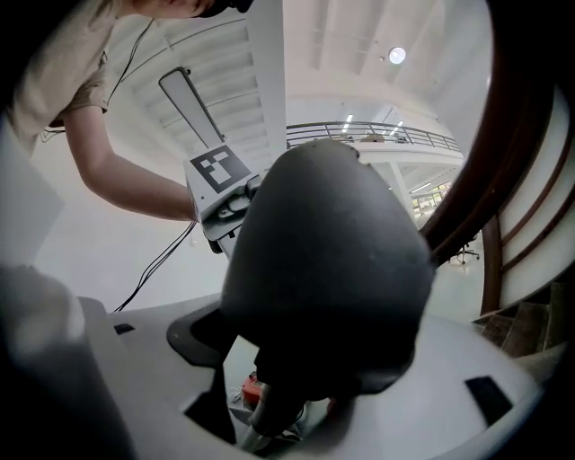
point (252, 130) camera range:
1506 mm
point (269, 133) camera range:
1499 mm
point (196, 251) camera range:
1439 mm
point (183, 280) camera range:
1118 mm
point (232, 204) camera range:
153 mm
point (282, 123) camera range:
1275 mm
